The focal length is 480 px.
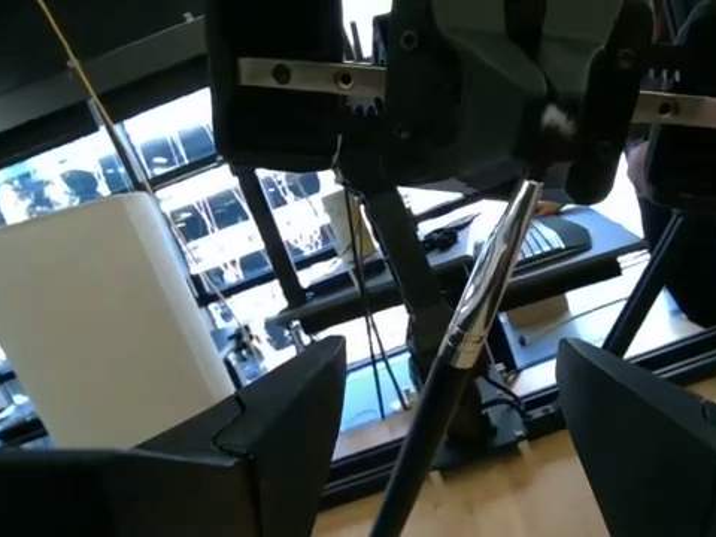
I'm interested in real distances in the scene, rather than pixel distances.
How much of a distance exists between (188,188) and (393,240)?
9.212 feet

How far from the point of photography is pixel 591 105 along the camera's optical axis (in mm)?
130

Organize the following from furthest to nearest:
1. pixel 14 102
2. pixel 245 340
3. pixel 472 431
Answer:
pixel 14 102
pixel 245 340
pixel 472 431

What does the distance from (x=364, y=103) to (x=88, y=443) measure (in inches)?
16.42

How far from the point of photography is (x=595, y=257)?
921 millimetres

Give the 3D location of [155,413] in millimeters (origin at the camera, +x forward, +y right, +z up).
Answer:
(444, -178, -129)

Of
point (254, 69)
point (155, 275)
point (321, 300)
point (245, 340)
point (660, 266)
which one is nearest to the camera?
point (254, 69)

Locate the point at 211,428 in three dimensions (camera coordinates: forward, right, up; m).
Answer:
(0.066, -0.019, -0.021)

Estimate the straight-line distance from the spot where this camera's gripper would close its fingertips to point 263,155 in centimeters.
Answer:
9.9

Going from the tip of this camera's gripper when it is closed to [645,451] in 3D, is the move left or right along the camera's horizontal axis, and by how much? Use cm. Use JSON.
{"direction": "right", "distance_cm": 2.2}

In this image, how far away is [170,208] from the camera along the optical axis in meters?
3.132

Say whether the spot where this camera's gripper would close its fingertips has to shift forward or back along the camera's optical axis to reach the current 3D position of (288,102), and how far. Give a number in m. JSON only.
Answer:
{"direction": "forward", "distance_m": 0.057}

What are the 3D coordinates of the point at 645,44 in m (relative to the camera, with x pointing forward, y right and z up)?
(0.123, 0.077, 0.061)

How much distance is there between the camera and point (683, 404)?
0.067 m

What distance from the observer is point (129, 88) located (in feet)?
9.538

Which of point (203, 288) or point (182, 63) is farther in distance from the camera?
point (203, 288)

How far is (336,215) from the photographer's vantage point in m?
1.344

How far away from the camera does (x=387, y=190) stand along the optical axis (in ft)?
1.750

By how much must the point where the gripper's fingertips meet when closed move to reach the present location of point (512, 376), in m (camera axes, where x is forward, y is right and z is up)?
(0.586, 0.208, -0.140)

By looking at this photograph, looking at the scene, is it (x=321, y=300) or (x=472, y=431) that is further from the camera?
(x=321, y=300)

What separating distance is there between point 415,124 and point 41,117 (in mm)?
3442

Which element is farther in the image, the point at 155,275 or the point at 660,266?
the point at 660,266

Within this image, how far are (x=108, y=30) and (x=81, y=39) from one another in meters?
0.155

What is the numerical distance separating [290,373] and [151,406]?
0.409 m

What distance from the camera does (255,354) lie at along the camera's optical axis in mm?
2629

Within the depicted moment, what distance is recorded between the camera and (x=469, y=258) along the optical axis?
954mm
